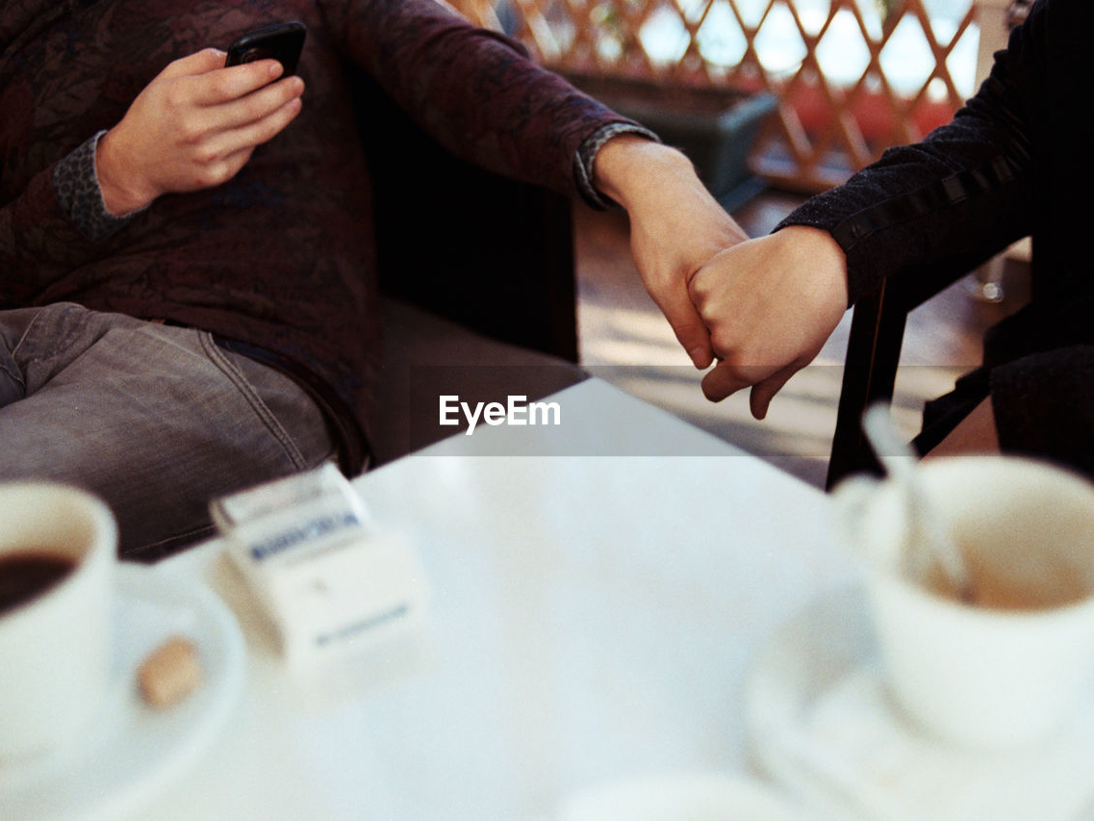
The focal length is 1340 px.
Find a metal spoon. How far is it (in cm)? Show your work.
Pixel: (918, 512)
Endpoints: (873, 406), (962, 601)
Span in the image = sqrt((962 - 873)^2 + (601 - 406)^2) = 214 px
Real span: about 6.5 cm
Distance from the camera = focal length * real span / span in the image = 1340 * 6.5 / 214 = 40.7 cm
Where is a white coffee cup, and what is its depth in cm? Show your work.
Pixel: (1016, 600)
Endpoints: (962, 742), (1026, 461)
Span in the image = sqrt((1026 - 962)^2 + (742 - 461)^2) = 288 px
Real span: about 8.6 cm
Distance from the camera = focal length * real span / span in the image = 1340 * 8.6 / 288 = 40.0 cm
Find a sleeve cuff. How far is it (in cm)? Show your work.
Pixel: (87, 192)
Endpoints: (71, 150), (103, 240)
Span in the image = sqrt((103 - 71)^2 + (240 - 150)^2) = 96 px
Real span: about 5.6 cm
Distance from the camera = focal length * real span / span in the image = 1340 * 5.6 / 96 = 78.2 cm
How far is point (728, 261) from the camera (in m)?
0.694
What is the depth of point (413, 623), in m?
0.501
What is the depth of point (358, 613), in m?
0.483
